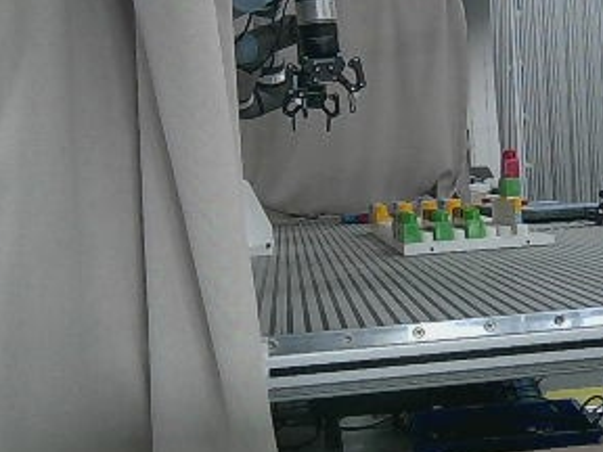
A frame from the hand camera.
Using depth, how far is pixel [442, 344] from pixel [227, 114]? About 12.4 in.
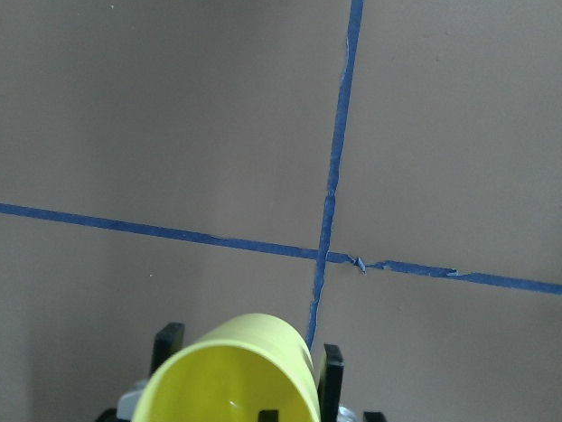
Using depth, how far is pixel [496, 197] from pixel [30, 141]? About 17.3 in.
